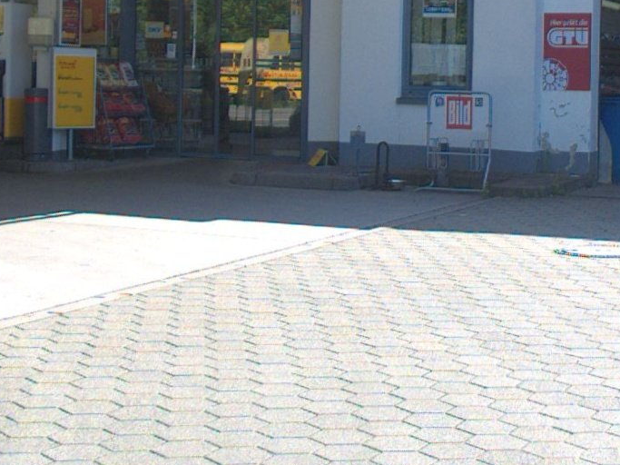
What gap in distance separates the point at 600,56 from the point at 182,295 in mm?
10366

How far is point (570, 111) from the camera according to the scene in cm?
1767

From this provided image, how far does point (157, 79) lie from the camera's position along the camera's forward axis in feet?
67.4

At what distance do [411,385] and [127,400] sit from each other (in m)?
1.21

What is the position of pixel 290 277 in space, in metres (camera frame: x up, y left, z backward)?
(-0.27, 0.12, -9.34)

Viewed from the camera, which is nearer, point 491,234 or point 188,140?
point 491,234

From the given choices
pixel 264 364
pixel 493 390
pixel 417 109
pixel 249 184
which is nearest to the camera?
pixel 493 390

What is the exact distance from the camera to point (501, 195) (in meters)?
14.7

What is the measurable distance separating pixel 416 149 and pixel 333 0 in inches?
88.5

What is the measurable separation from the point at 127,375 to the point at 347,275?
2.91m

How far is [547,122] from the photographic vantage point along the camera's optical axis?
701 inches

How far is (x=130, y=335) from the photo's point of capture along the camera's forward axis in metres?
7.48

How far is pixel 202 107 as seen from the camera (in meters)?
22.9

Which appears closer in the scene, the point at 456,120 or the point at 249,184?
the point at 249,184

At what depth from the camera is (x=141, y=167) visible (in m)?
17.9

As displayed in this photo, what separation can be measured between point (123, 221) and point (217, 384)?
6197 millimetres

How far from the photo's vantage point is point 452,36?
18063mm

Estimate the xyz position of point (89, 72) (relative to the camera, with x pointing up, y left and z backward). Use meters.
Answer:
(2.01, 2.88, -19.43)

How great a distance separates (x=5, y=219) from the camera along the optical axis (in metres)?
12.6

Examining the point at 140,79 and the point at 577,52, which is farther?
the point at 140,79

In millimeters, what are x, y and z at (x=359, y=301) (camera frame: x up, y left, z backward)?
(-371, -280, -8431)

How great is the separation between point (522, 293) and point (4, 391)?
3.45m

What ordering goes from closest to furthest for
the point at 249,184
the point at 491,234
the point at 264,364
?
the point at 264,364, the point at 491,234, the point at 249,184
